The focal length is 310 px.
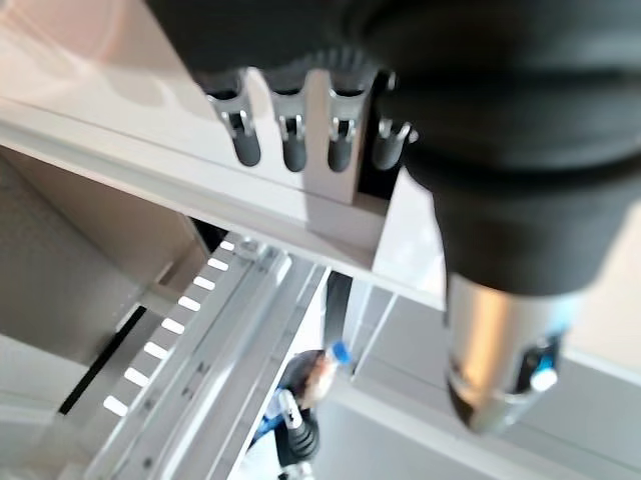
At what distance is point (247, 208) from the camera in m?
0.30

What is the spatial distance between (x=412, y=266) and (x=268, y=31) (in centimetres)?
19.7

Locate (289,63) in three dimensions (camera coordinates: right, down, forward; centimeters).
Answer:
(-0.8, -4.4, 7.2)

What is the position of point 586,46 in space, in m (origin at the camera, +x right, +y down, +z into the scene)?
(0.034, -0.027, 0.040)

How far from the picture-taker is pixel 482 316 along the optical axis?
0.08m

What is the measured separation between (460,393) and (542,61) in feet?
0.30

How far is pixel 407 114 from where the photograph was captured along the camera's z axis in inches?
2.36

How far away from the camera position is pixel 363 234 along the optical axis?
263 mm

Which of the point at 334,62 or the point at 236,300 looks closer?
the point at 334,62

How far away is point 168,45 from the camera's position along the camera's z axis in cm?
20.9

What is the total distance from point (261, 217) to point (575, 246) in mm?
264

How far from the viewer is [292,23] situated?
61mm

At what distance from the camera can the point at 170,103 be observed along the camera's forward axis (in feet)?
0.80

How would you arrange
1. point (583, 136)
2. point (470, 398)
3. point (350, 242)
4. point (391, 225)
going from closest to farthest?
1. point (583, 136)
2. point (470, 398)
3. point (391, 225)
4. point (350, 242)

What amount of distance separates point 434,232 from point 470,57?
0.16 m

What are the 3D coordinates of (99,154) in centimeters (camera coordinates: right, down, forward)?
(-24.2, -11.0, 33.5)

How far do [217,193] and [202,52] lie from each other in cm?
24.3

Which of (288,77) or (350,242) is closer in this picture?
(288,77)

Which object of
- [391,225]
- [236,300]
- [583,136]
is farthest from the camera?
[236,300]

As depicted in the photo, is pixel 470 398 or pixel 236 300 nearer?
pixel 470 398

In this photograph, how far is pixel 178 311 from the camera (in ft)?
1.13

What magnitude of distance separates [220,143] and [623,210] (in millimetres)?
258

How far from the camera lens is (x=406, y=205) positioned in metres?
0.19
